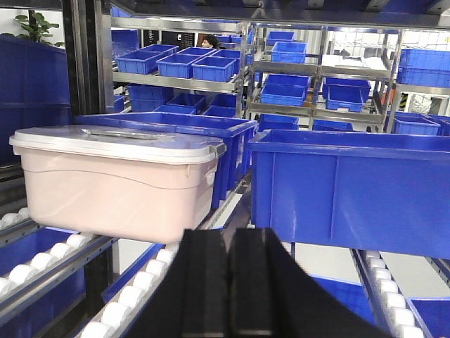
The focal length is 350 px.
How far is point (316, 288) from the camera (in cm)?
8.5
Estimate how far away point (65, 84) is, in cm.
95.8
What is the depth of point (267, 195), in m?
0.589
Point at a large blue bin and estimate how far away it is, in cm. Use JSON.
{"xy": [351, 190], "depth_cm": 55.6}
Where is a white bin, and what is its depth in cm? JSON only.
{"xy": [112, 187], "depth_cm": 51.2}
